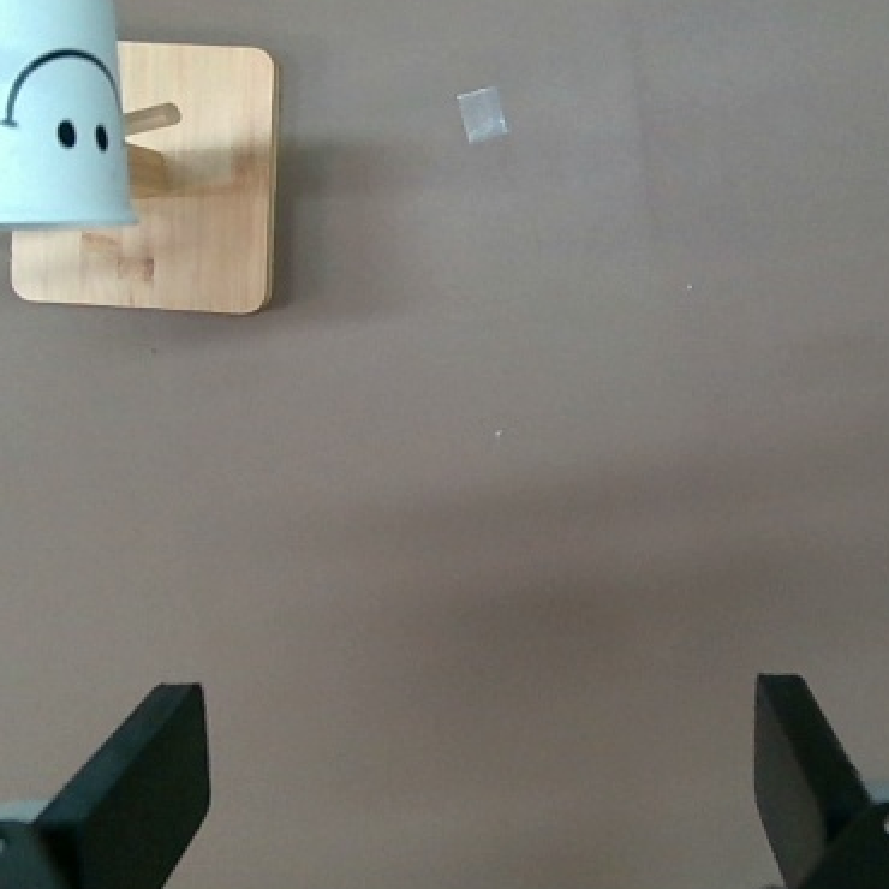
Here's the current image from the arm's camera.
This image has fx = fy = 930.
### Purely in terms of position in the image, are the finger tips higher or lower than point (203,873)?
higher

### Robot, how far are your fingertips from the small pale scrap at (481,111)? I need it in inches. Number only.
17.5

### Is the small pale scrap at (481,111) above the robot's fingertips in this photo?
yes

